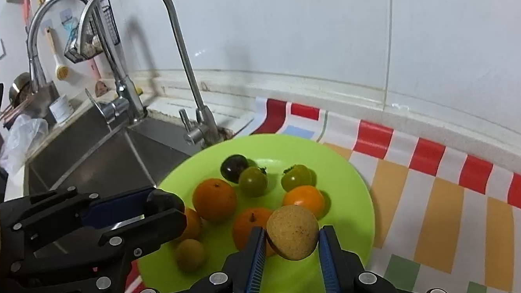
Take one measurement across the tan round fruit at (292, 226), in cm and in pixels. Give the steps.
True size ≈ 2.8 cm
Edges: (289, 260), (295, 205)
Size in the image = √((295 - 289)² + (260 - 205)²) = 55 px
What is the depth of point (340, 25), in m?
0.230
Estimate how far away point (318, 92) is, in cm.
29.9
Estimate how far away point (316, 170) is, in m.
0.239
